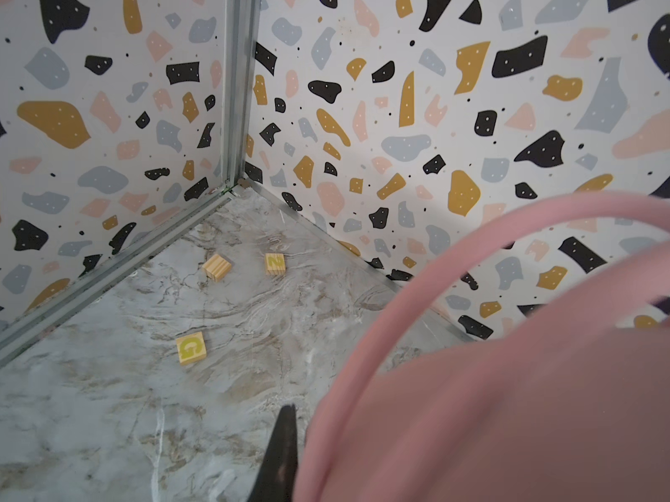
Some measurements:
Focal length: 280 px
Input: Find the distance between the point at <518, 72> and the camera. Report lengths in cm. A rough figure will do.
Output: 31
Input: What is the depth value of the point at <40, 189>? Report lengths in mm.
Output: 282
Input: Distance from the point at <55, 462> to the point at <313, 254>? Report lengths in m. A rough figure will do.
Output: 0.38
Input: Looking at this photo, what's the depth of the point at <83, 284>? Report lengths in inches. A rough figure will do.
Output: 15
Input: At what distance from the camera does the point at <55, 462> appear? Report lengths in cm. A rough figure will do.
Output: 24
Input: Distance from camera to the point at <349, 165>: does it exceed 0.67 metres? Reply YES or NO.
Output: NO
